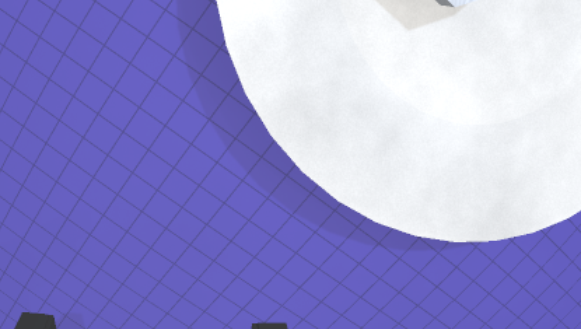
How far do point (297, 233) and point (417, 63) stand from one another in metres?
0.100

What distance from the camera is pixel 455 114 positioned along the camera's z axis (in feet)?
0.755

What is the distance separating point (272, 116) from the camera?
0.685 feet

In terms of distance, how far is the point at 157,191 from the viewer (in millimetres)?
245

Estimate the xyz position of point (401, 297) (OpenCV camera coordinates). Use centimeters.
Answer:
(6.1, 7.1, 26.8)

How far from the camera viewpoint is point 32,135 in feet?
0.765

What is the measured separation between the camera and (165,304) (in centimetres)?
26.8

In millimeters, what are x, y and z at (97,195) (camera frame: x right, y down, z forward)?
(-97, 16, 245)

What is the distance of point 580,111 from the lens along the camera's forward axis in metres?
0.226

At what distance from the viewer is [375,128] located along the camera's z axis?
0.226 meters

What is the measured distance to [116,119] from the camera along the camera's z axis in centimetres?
23.2
